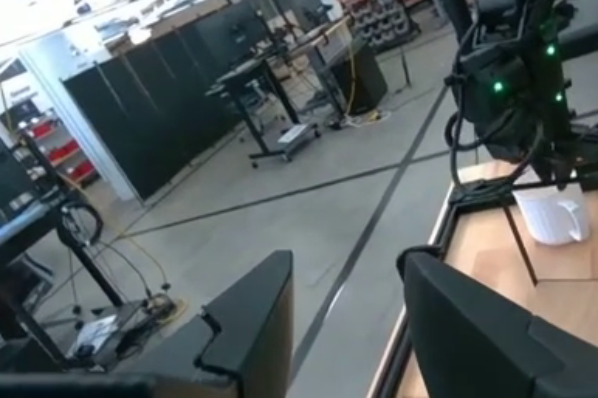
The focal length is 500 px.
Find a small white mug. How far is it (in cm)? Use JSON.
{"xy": [553, 209], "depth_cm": 67.9}
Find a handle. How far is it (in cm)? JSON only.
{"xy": [577, 233], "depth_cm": 68.4}
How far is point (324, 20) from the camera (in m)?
5.563
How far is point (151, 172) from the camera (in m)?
5.358
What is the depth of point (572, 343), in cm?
6.6
